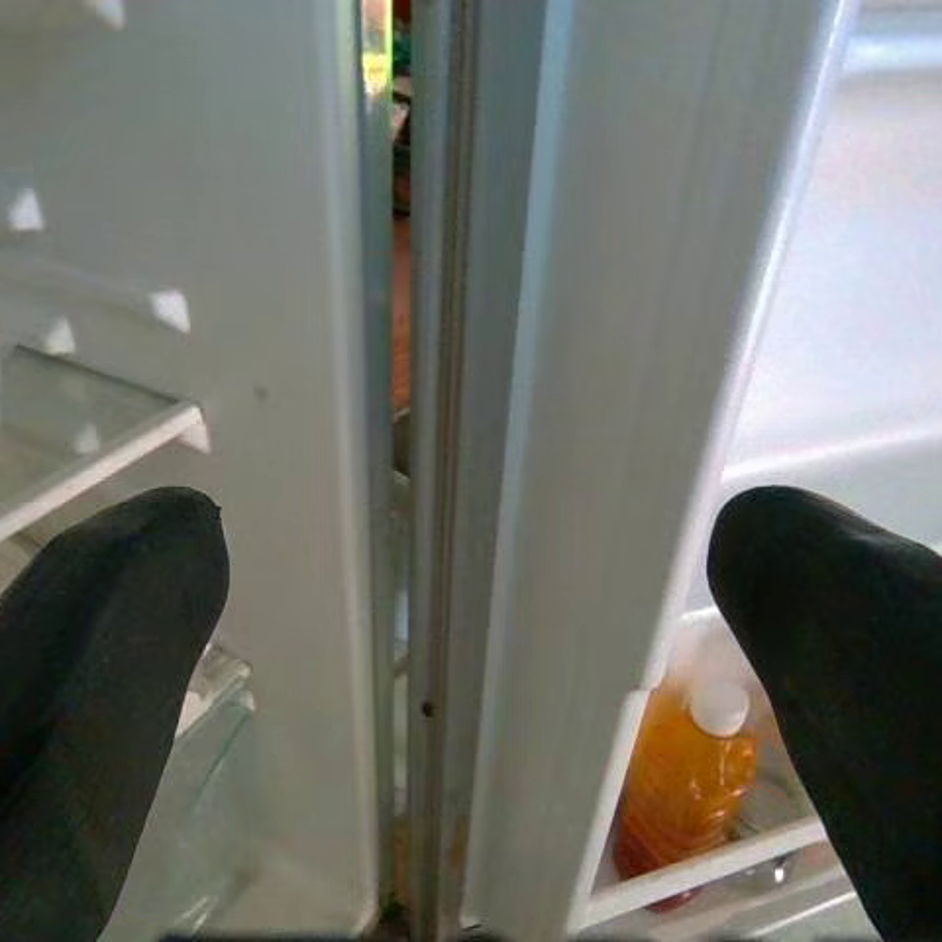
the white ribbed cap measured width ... 3 cm.
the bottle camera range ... 44 cm.
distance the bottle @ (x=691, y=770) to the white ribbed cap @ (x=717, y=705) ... 4 cm.
